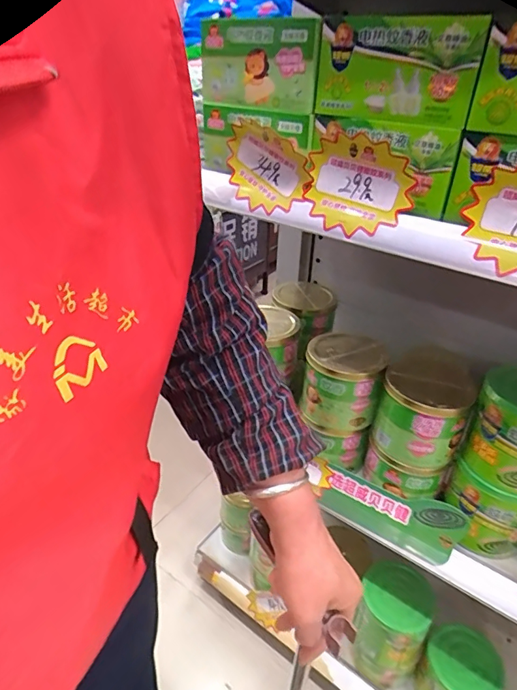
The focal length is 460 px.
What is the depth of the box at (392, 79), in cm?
52.7
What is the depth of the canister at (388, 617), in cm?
92.0
